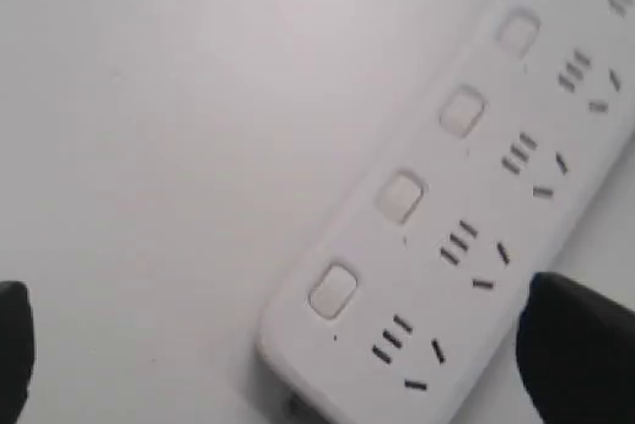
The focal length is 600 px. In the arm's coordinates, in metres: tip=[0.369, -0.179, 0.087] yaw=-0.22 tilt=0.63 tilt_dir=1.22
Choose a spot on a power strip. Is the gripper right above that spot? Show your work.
Power strip: at (385, 326)
Spot straight below the gripper: (247, 345)
Gap right in the picture: about 0.046 m
Gap up in the picture: about 0.006 m
Picture right, in the arm's axes = (cos(yaw), sin(yaw)) = (cos(-0.22), sin(-0.22)) = (0.976, -0.218)
Picture up, in the arm's axes = (-sin(yaw), cos(yaw)) = (0.218, 0.976)
Move = gap right * picture right + gap up * picture up = 0.046 * (0.976, -0.218) + 0.006 * (0.218, 0.976) = (0.046, -0.004) m
Target = tip + move = (0.369, -0.179) + (0.046, -0.004) = (0.415, -0.183) m
Distance to move = sqrt(0.046^2 + (-0.004)^2) = 0.046 m
Lined up (within 0.02 m)? 0.046 >= 0.02, so no
